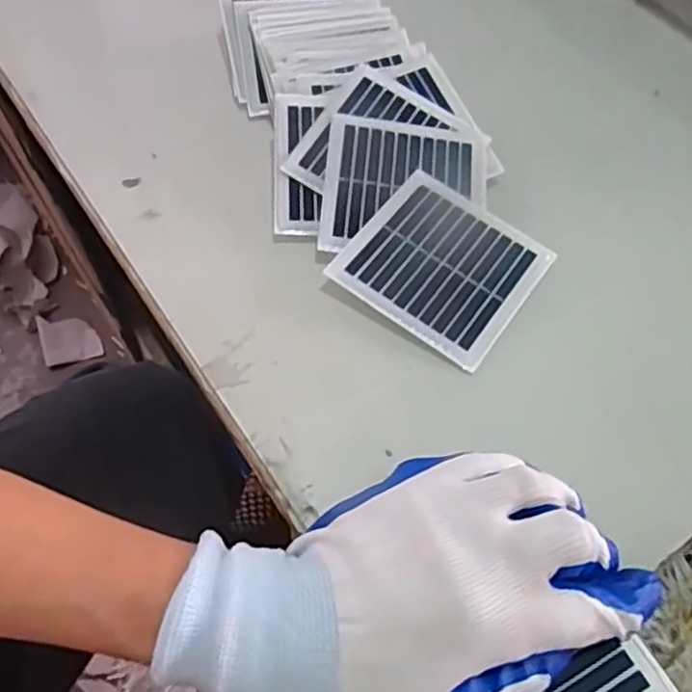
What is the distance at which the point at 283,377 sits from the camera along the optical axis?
348 mm

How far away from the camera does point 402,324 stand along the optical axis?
36.1 centimetres

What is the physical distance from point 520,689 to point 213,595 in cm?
11.6

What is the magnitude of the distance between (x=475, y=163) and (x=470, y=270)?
0.266 feet

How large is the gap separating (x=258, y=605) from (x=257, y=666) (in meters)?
0.020

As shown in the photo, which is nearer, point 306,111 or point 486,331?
point 486,331

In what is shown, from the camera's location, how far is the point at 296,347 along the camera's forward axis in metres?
0.360

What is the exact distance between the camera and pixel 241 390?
0.341m

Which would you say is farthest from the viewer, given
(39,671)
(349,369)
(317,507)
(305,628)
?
(39,671)

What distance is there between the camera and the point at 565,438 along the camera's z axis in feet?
1.951

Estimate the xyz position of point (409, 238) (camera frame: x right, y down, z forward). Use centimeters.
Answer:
(3.5, -6.0, 38.5)

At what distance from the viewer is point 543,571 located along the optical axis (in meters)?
0.243

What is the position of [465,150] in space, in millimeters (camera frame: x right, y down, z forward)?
(73, -119, 421)

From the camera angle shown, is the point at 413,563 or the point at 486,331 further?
the point at 486,331

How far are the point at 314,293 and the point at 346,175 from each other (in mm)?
76

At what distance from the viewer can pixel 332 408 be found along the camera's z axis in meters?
0.340

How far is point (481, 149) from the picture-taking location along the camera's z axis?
1.391ft

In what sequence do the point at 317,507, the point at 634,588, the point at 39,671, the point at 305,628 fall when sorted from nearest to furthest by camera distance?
the point at 305,628 → the point at 634,588 → the point at 317,507 → the point at 39,671

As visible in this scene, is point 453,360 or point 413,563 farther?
point 453,360

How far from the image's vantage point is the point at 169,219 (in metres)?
0.411

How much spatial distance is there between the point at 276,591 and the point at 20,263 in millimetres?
1280

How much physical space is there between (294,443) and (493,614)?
0.128 m

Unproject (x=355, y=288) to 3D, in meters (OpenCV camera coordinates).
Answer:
(0.005, -0.030, 0.366)
